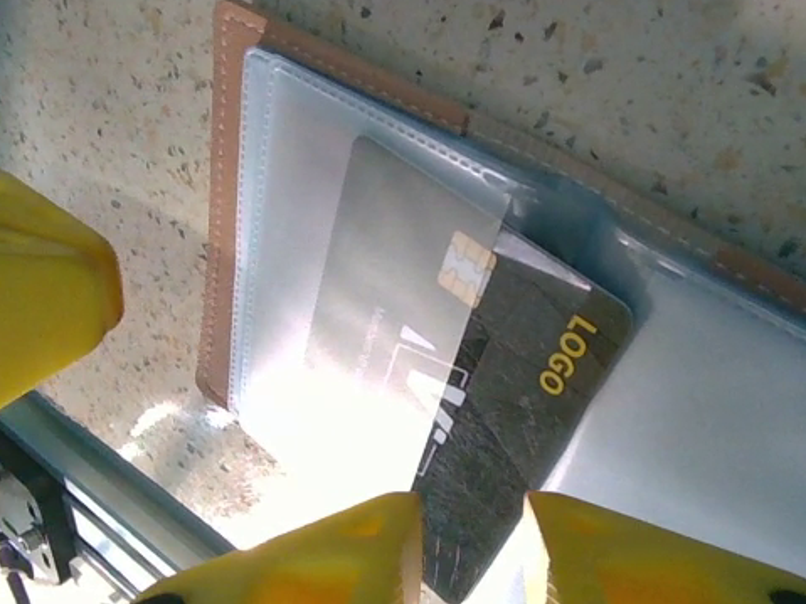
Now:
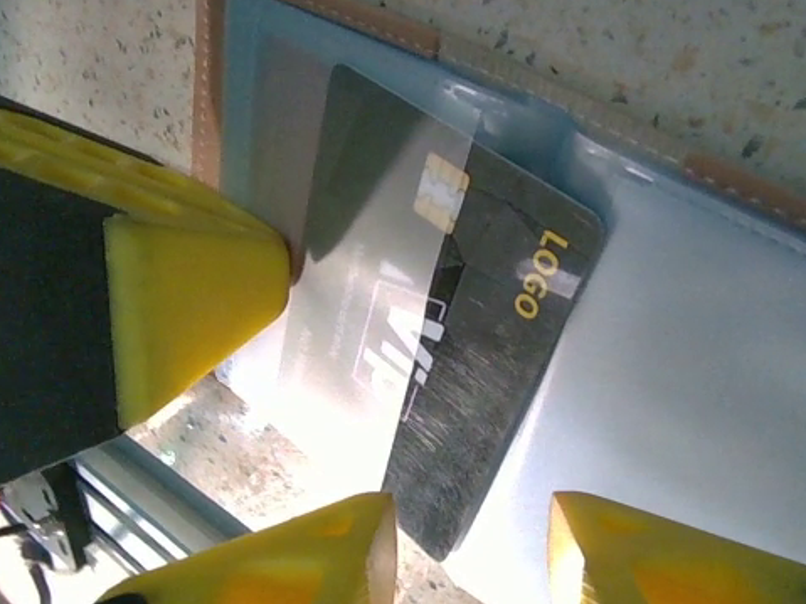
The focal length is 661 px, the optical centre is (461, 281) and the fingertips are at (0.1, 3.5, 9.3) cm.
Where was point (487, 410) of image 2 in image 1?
[507, 473]
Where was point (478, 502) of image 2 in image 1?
[493, 555]
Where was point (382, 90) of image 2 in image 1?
[406, 164]
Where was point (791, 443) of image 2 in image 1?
out of view
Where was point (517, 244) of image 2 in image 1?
[544, 325]
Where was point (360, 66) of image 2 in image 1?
[383, 138]
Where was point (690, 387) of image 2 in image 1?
[718, 471]
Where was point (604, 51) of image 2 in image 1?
[646, 142]
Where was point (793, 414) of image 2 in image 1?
out of view
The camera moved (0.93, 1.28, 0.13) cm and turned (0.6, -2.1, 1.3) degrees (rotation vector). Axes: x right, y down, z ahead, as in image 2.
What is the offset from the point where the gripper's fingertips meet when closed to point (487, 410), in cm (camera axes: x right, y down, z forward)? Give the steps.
In image 1: (507, 473)
Lens distortion: small
Without the rotation = (507, 473) rotated by (-0.6, 2.1, -1.3) degrees = (536, 480)
Parallax in y = 480 - 410 = 70 px
Pixels from centre = 480 - 281 = 199 px
Depth = (focal length * move down - pixels from centre * move ahead) / parallax = (661 * 1.28 - 199 * 0.13) / 70 = (846.08 - 25.87) / 70 = 820.21 / 70 = 11.7 cm
Right of the camera = (x - centre x) * depth / focal length = (487 - 461) * 11.7 / 661 = 0.5 cm
Down from the camera = (y - centre y) * depth / focal length = (410 - 281) * 11.7 / 661 = 2.3 cm
From the fingertips = (right, down, depth) - fingertips = (0.5, 2.3, 11.7) - (0.1, 3.5, 9.3) = (0.4, -1.2, 2.4) cm
Between the fingers? no
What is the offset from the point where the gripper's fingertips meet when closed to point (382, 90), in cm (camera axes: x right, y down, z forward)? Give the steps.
In image 1: (406, 164)
Lens distortion: small
Without the rotation = (406, 164) rotated by (-0.6, 2.1, -1.3) degrees = (428, 172)
Parallax in y = 172 - 90 = 82 px
Pixels from centre = 172 - 281 = -109 px
Depth = (focal length * move down - pixels from centre * move ahead) / parallax = (661 * 1.28 - (-109) * 0.13) / 82 = (846.08 - (-14.17)) / 82 = 860.25 / 82 = 10.5 cm
Right of the camera = (x - centre x) * depth / focal length = (382 - 461) * 10.5 / 661 = -1.3 cm
Down from the camera = (y - centre y) * depth / focal length = (90 - 281) * 10.5 / 661 = -3.0 cm
From the fingertips = (right, down, depth) - fingertips = (-1.3, -3.0, 10.5) - (0.1, 3.5, 9.3) = (-1.4, -6.5, 1.2) cm
Between the fingers? no
